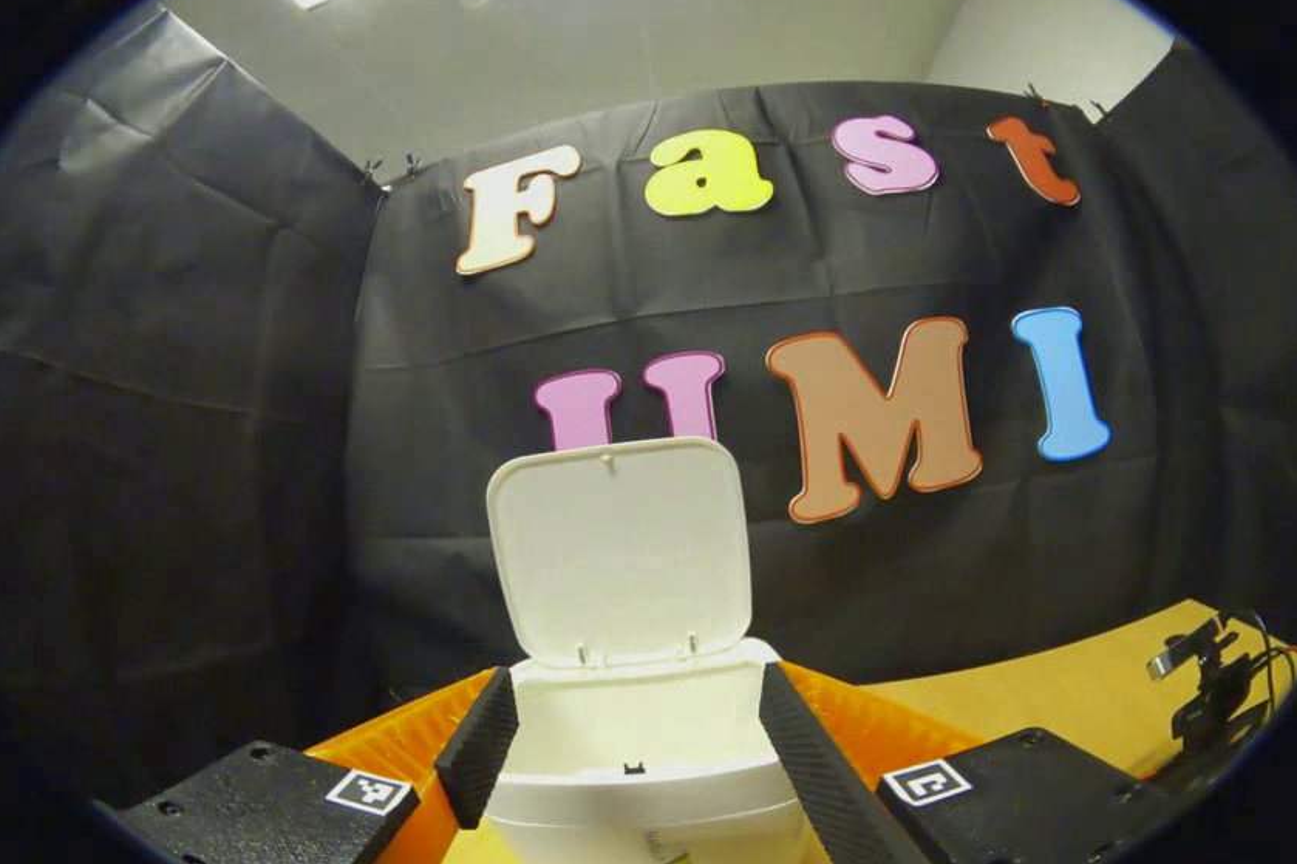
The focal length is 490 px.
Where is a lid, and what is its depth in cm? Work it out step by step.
Pixel: (619, 515)
Endpoints: (498, 569), (748, 538)
Apparent span = sqrt((748 - 498)^2 + (569 - 538)^2) = 252 px
Actual span ≈ 18.4 cm
Depth = focal length * actual span / apparent span = 490 * 18.4 / 252 = 35.8 cm
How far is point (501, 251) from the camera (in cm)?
80.7
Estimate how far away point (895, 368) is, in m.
0.630
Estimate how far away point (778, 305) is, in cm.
67.5
